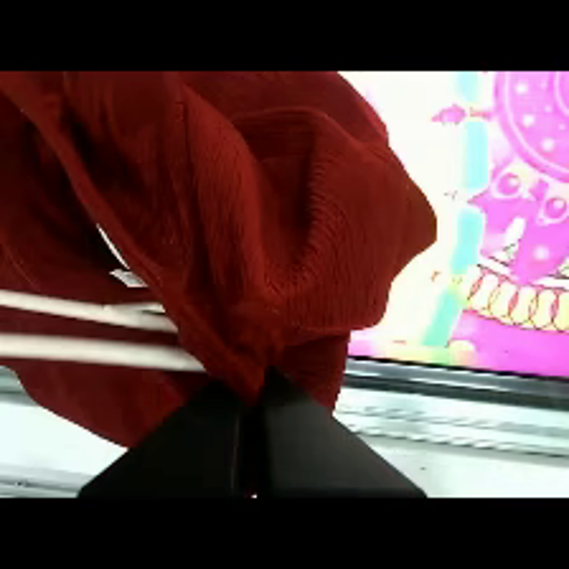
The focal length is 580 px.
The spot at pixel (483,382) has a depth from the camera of 44.9 cm.
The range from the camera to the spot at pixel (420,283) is 43.7 cm.
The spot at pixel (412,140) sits 40.9 cm from the camera.
